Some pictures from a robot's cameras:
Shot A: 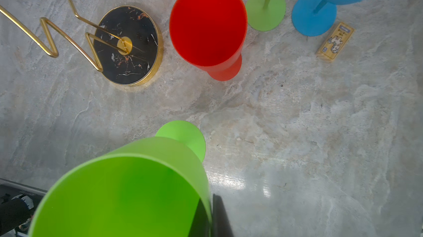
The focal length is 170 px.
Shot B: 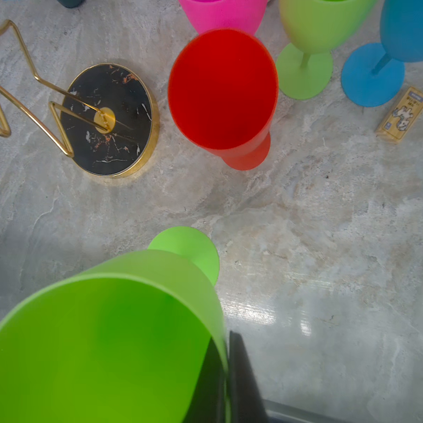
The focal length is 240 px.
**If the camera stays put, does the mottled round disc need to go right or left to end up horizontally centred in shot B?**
right

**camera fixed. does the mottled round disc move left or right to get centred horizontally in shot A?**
right

